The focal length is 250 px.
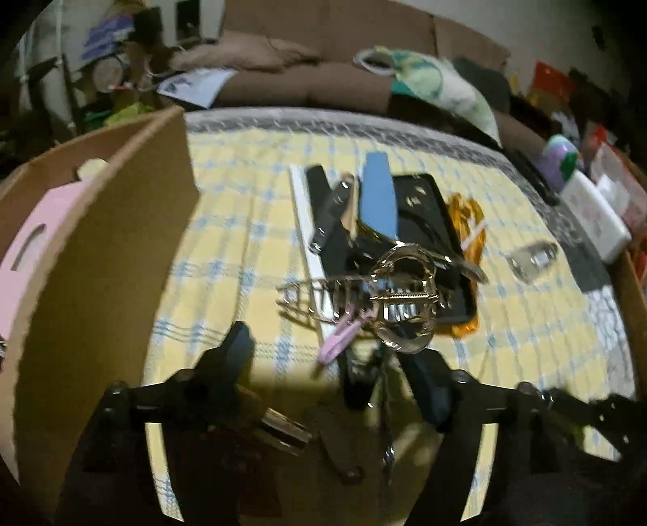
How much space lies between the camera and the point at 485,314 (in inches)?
6.23

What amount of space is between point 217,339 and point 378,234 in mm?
121

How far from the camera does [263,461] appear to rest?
0.298 ft

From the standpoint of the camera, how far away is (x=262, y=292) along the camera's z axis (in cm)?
15.5

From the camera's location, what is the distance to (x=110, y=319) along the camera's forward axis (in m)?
0.083

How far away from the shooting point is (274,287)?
0.159 metres

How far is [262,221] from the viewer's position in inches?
7.69

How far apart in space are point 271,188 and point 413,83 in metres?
0.739

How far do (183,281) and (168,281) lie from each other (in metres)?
0.013

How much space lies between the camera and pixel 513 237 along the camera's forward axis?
0.733ft

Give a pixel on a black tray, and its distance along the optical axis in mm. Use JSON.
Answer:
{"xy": [429, 227], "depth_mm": 180}

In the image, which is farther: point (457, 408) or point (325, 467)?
point (325, 467)

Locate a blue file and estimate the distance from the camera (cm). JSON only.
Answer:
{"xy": [378, 198], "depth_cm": 19.1}

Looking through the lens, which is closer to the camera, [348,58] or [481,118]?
[481,118]

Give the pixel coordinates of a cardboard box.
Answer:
(101, 243)

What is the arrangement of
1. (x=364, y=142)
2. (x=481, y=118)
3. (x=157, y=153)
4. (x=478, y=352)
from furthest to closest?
(x=481, y=118) → (x=364, y=142) → (x=478, y=352) → (x=157, y=153)

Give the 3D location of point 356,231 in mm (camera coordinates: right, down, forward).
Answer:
(24, -21, 175)

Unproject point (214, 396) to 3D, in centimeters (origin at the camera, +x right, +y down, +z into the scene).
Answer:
(-3.5, 4.4, 6.7)

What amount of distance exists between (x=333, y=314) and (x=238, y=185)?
0.514ft

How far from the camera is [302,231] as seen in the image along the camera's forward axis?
0.596 ft

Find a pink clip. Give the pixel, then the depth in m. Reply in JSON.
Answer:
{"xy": [338, 346], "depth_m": 0.123}
